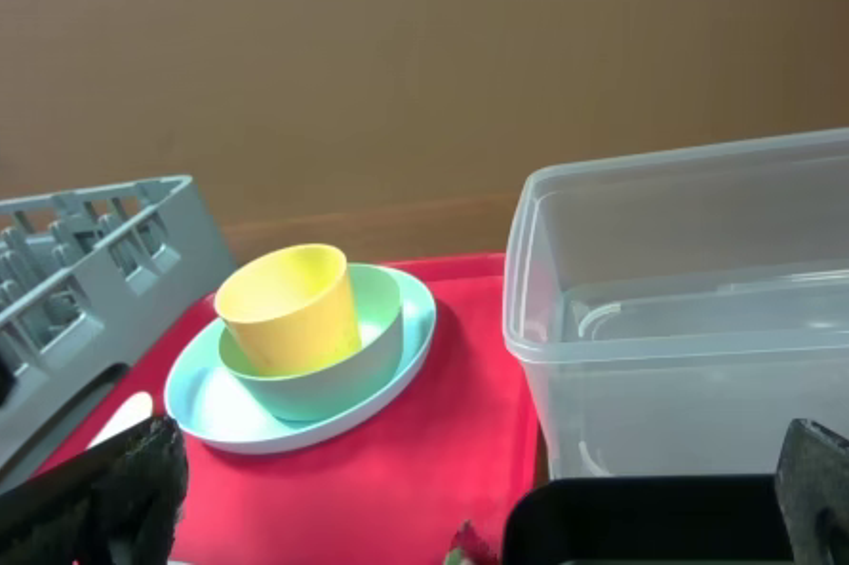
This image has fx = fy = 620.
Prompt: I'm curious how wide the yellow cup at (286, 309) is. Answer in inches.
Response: 2.5

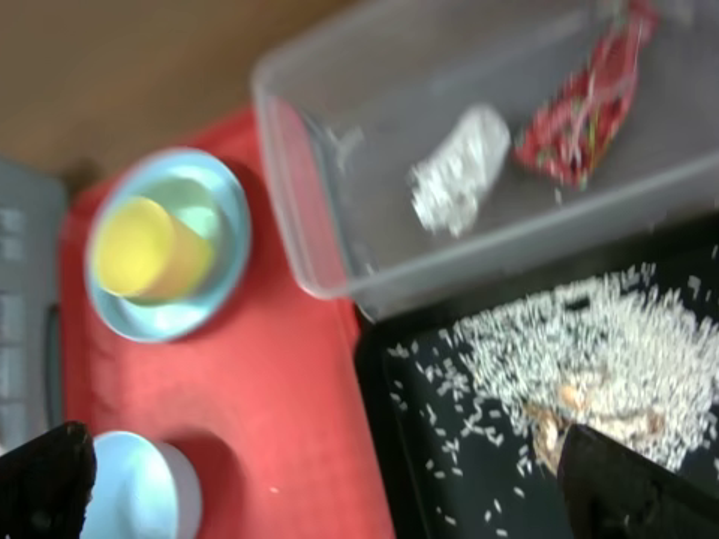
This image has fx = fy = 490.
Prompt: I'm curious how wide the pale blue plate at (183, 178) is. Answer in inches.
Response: 7.2

